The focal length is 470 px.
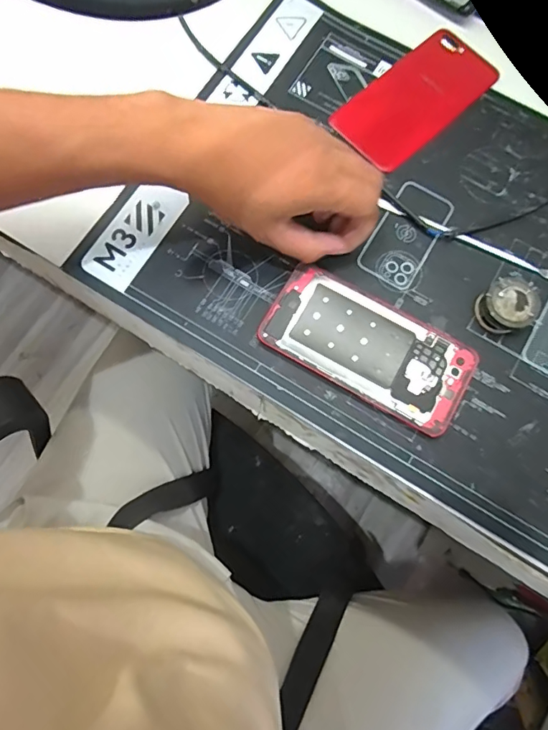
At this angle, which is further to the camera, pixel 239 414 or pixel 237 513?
pixel 239 414

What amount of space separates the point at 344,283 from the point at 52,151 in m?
0.21

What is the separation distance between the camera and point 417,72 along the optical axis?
0.41 meters

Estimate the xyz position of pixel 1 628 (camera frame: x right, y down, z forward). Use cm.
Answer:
(-11.6, 11.2, 20.2)

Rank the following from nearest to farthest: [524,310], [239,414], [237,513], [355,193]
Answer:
[355,193] → [524,310] → [237,513] → [239,414]

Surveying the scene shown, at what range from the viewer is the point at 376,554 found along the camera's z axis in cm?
106.9

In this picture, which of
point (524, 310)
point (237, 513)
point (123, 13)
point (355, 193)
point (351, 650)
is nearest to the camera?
point (123, 13)

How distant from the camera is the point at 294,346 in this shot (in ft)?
1.15

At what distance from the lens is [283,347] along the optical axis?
0.35 m

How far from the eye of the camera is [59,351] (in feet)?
3.81

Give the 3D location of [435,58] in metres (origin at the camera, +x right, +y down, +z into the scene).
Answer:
(0.142, -0.269, 0.416)

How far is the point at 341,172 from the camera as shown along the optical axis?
0.30 m

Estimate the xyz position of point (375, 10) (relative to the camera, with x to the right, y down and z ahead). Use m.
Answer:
(0.091, -0.319, 0.426)

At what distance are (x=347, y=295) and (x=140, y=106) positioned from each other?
7.35 inches

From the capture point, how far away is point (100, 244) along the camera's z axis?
0.37m

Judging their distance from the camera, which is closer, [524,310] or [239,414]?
[524,310]

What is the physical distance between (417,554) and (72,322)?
3.207 feet

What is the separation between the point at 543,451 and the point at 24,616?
0.34 meters

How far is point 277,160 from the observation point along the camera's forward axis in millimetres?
293

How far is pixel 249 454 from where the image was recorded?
0.63m

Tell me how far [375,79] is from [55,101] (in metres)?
0.28

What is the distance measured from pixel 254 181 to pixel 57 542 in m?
0.25

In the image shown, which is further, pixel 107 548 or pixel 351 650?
pixel 351 650
